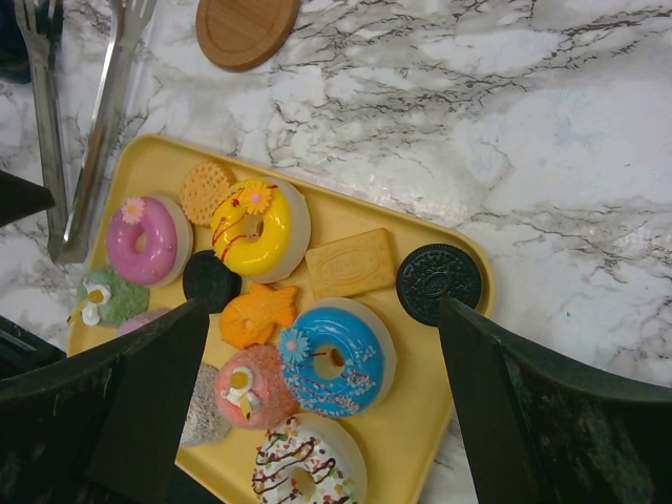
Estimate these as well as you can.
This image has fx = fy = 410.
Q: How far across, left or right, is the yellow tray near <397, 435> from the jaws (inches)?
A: 1.6in to the right
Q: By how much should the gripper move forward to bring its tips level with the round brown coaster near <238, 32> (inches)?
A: 9.4in
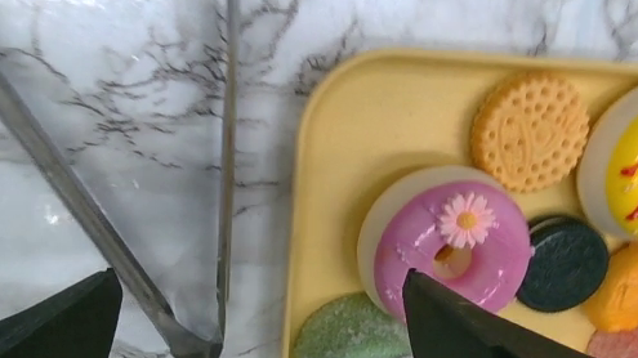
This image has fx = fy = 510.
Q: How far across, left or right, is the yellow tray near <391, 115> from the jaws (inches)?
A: 2.0in to the right
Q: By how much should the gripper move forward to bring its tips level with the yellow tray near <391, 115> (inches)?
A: 3.2in
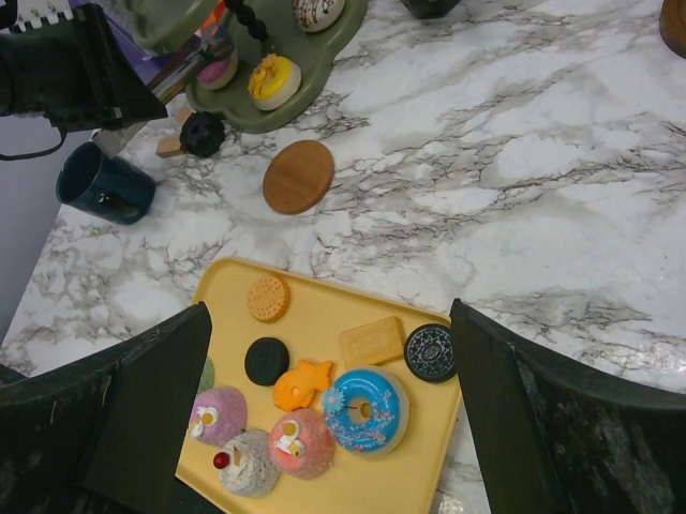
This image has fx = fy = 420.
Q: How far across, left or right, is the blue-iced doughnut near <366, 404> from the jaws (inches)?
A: 0.9in to the right
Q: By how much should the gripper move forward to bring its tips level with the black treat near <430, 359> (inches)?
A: 2.8in
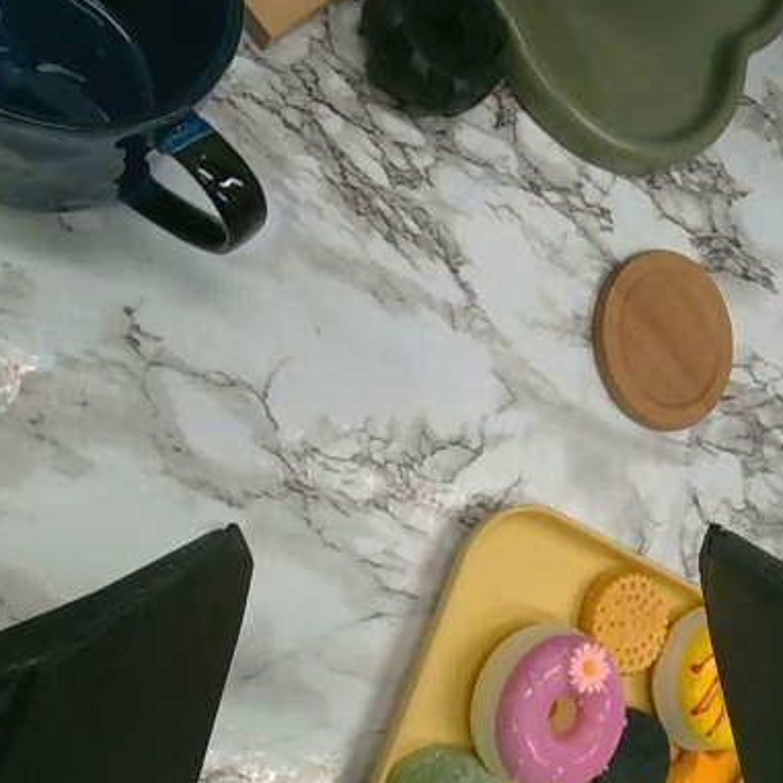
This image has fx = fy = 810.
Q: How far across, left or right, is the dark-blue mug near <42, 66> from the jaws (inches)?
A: 5.6in to the left
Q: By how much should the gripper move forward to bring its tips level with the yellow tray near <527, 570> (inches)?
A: 4.1in
